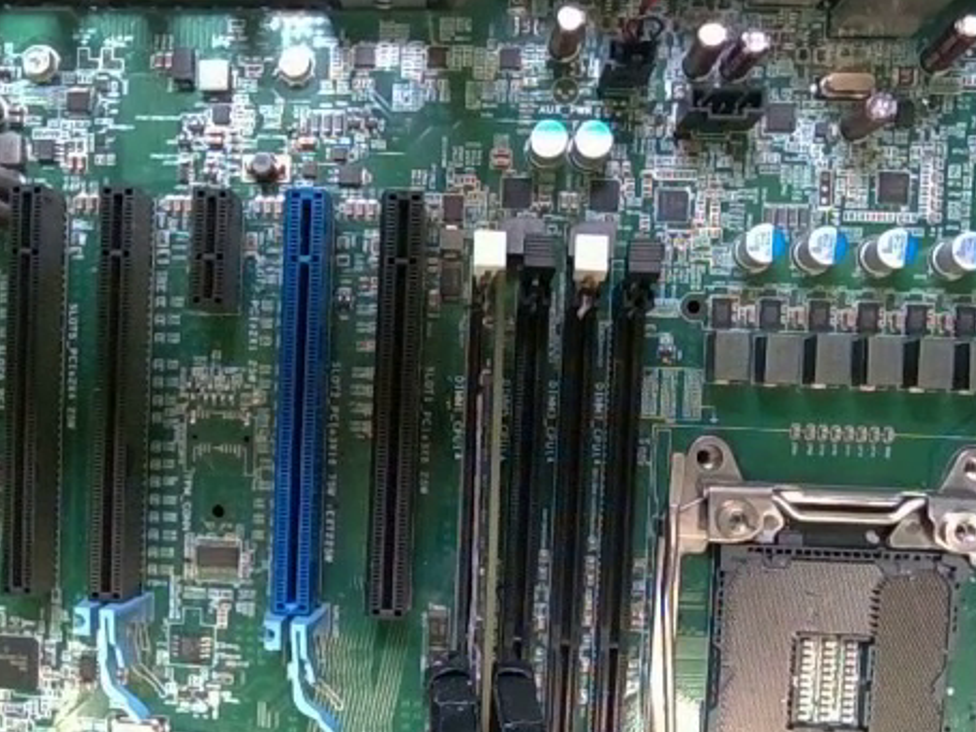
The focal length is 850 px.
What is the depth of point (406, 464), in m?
0.181
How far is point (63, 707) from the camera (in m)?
0.193
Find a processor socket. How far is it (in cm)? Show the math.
Position in the image: (839, 638)
Edge pixels: (713, 660), (939, 685)
Size in the image = sqrt((939 - 713)^2 + (685 - 660)^2) = 227 px
Actual size ≈ 4.8 cm
Distance from the camera = focal length * actual size / size in the image = 850 * 4.8 / 227 = 18.0 cm
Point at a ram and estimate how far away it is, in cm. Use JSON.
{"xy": [477, 488], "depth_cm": 18.4}
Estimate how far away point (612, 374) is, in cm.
17.9
